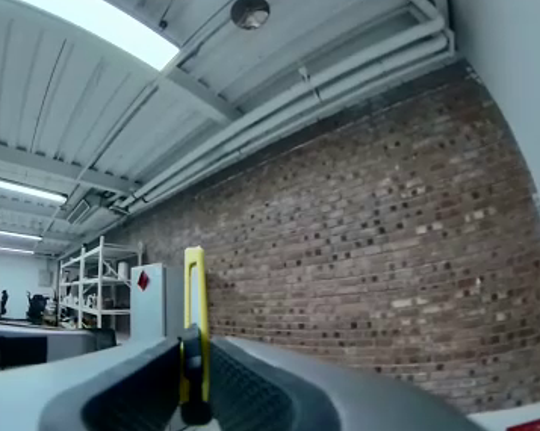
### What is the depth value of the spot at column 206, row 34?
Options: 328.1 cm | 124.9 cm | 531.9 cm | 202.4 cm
124.9 cm

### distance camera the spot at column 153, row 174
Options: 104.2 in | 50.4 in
104.2 in

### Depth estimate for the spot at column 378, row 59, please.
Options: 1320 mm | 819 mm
1320 mm

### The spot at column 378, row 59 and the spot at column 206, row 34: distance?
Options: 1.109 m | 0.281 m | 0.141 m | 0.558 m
1.109 m

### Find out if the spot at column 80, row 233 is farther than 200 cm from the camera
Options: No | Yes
Yes

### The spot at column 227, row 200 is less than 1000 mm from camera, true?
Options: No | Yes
No

